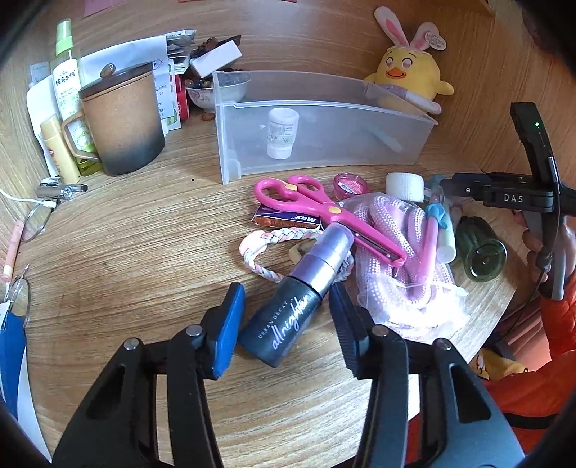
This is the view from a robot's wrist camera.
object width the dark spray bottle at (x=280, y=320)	2.4 centimetres
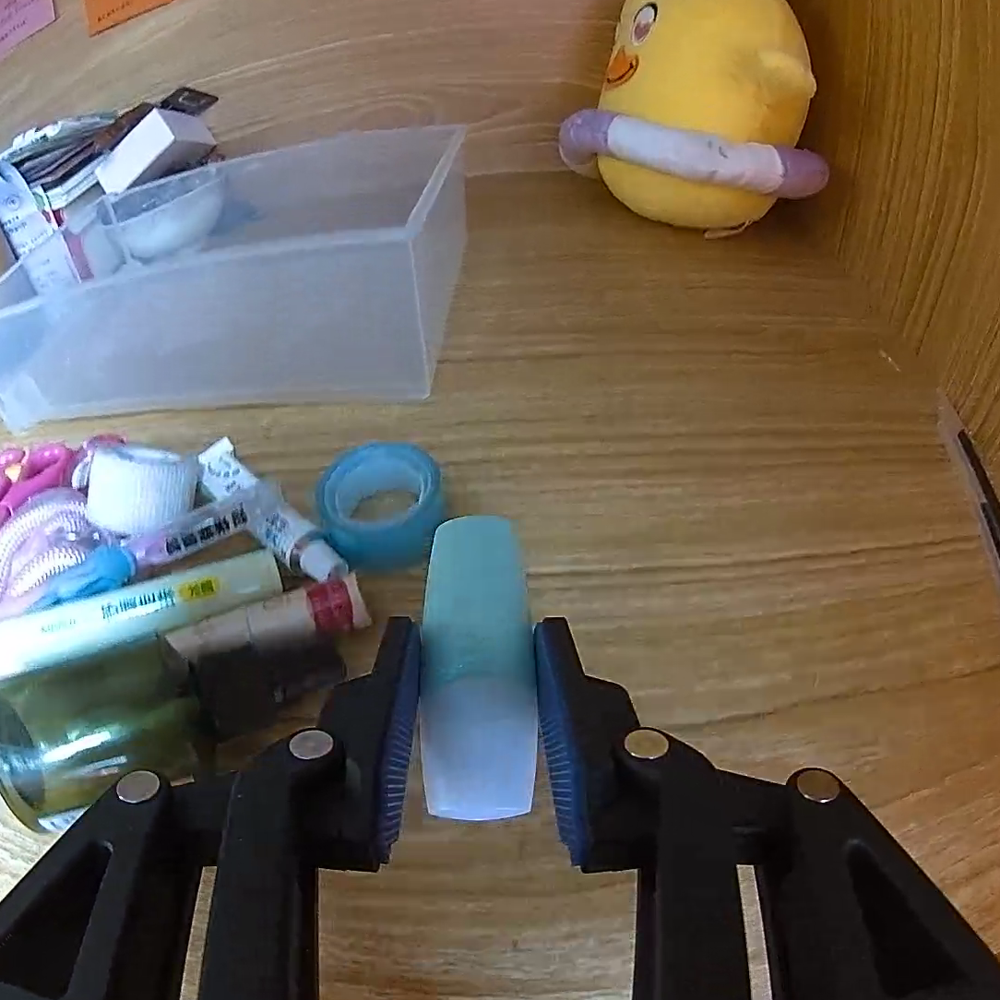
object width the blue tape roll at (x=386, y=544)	3.9 centimetres
